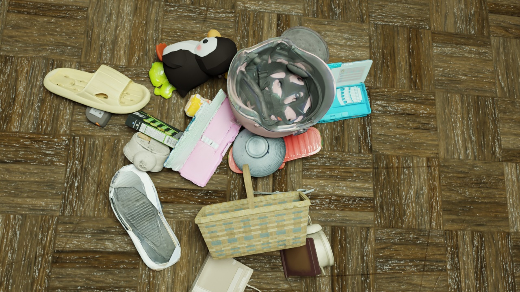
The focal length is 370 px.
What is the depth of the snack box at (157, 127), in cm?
93.0
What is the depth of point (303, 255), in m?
0.896
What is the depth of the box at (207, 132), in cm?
91.3
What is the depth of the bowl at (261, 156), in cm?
91.8
